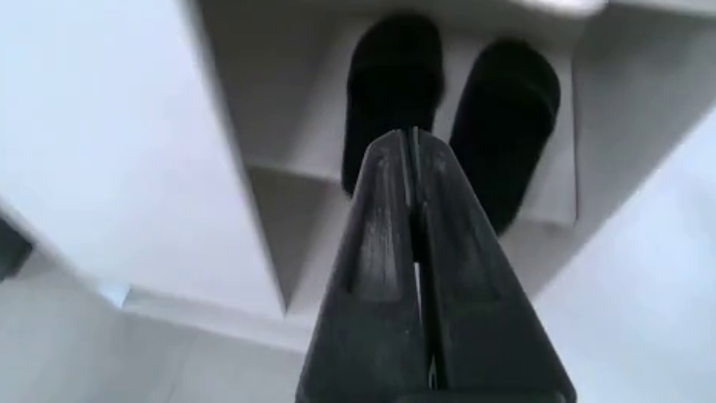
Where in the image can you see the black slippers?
[395, 91]

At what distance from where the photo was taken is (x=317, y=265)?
0.654m

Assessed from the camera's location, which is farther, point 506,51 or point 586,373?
point 586,373

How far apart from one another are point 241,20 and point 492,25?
0.254m

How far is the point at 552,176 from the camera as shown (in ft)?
1.399

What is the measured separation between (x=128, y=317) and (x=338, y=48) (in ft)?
1.782

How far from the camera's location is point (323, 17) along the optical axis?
1.657 ft

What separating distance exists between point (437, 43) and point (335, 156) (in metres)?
0.140

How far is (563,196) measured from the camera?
420 mm

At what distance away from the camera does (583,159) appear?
42.6cm

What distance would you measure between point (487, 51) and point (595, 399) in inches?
20.74

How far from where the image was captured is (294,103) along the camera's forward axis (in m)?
0.469

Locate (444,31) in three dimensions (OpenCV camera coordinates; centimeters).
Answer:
(8.6, -16.8, 48.5)

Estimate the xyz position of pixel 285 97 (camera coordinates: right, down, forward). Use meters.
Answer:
(-0.069, -0.098, 0.472)

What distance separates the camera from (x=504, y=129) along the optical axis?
0.406 metres

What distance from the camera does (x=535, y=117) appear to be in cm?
40.1
